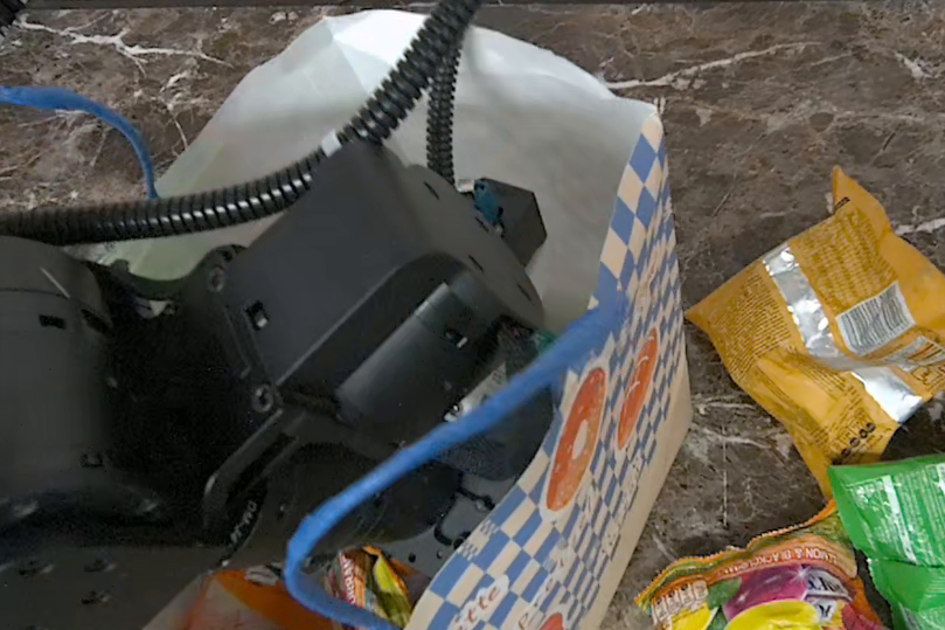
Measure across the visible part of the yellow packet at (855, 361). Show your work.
True size ≈ 12.9 cm
Endpoints: (786, 428), (944, 276)
Size in pixels = √((944 - 786)² + (428 - 276)²) = 219 px
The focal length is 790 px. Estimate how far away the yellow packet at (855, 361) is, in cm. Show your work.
Distance = focal length · true size / size in pixels = 790 · 12.9 / 219 = 46.5 cm
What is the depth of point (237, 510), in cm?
19.5
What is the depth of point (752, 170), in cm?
57.2
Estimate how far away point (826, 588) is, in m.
0.410
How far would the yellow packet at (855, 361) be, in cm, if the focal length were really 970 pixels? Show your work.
Distance = focal length · true size / size in pixels = 970 · 12.9 / 219 = 57.1 cm
